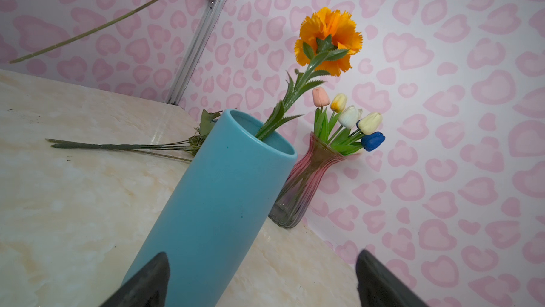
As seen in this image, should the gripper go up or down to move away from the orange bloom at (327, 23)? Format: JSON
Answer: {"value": "down"}
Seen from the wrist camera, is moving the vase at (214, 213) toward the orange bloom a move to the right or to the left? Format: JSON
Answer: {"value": "right"}
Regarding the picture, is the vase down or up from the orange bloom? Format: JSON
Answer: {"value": "down"}
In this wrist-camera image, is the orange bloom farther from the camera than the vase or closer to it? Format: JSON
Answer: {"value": "farther"}
